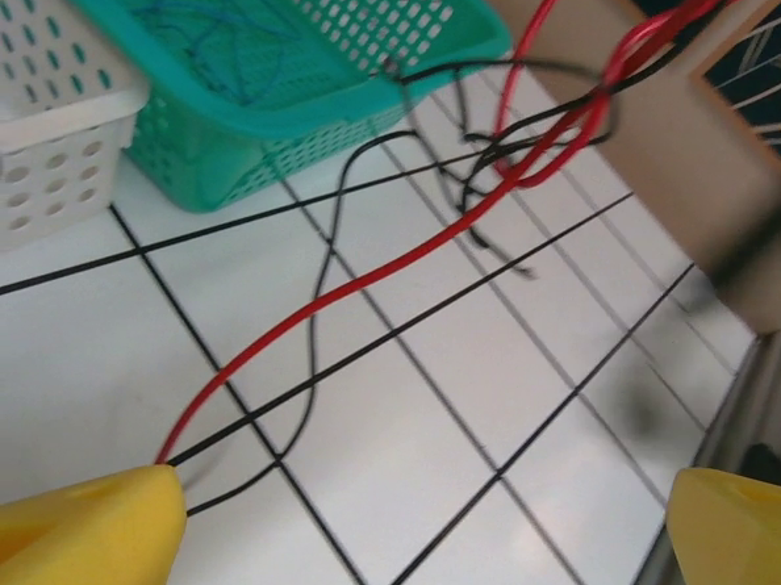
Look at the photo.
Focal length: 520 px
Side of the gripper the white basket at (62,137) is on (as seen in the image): left
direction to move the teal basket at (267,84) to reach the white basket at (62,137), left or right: left
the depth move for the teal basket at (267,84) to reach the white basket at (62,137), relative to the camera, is closer
